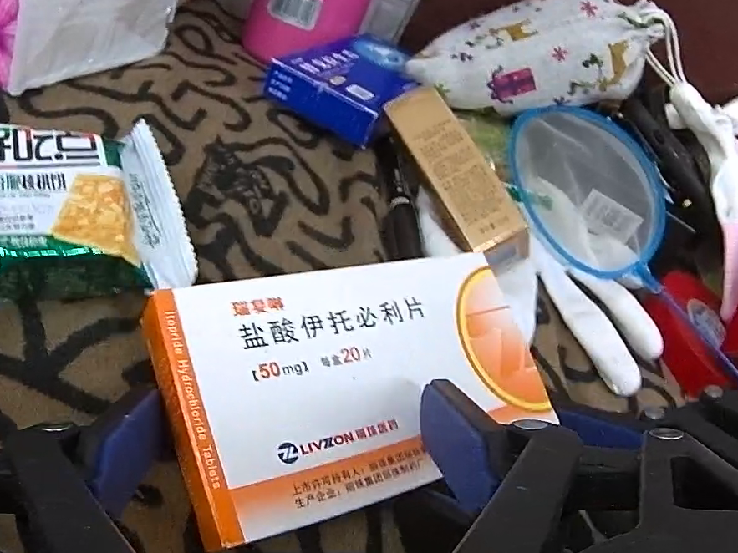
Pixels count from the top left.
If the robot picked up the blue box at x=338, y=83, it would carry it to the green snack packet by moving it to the left in the frame.
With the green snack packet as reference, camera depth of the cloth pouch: farther.
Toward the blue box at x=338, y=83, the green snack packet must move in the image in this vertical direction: up.
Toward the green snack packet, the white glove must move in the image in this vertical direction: up.
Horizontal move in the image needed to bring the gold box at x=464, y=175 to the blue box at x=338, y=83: left.
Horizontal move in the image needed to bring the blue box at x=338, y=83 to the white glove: right.
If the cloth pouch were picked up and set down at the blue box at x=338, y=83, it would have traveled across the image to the left.
